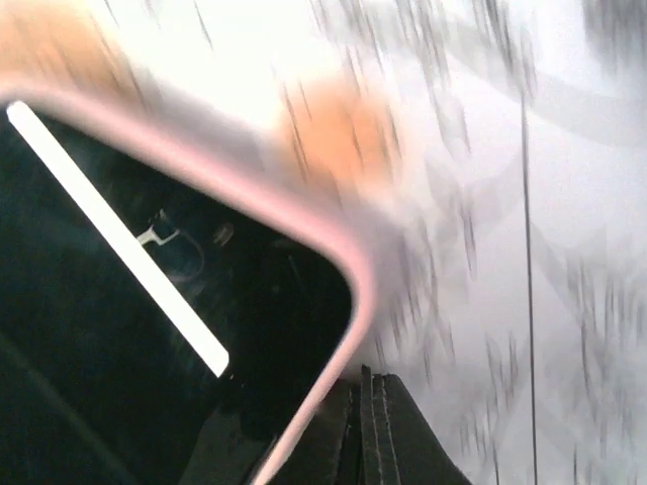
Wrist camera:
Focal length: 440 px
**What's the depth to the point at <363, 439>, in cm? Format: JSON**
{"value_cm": 6.9}

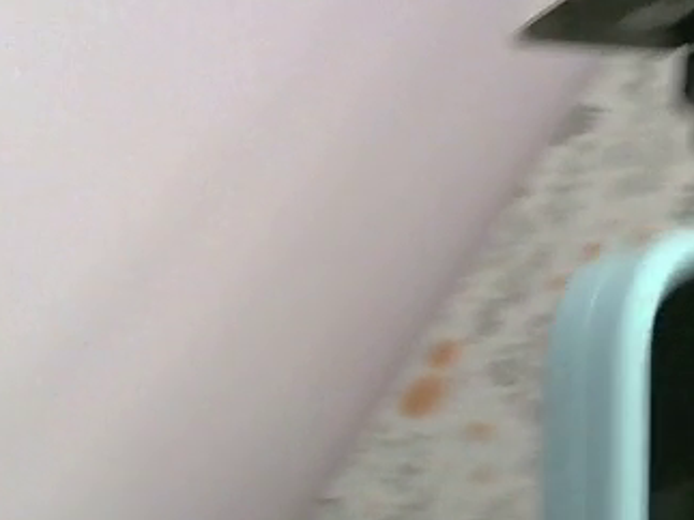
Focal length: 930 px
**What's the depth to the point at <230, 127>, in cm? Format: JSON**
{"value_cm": 62.0}

